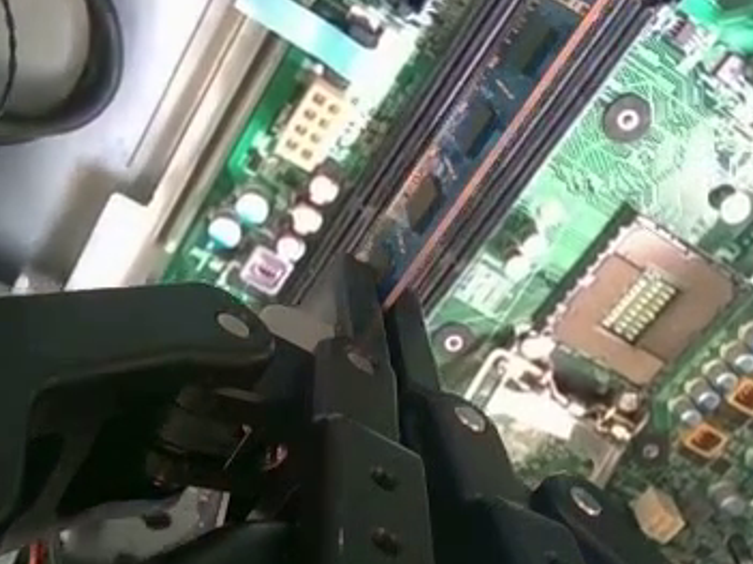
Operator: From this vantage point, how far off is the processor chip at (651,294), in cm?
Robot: 23.2 cm
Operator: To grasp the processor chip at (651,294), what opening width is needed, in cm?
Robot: 4.0 cm
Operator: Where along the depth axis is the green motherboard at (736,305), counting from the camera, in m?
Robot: 0.234 m
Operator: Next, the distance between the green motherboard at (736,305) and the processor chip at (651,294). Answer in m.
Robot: 0.025 m
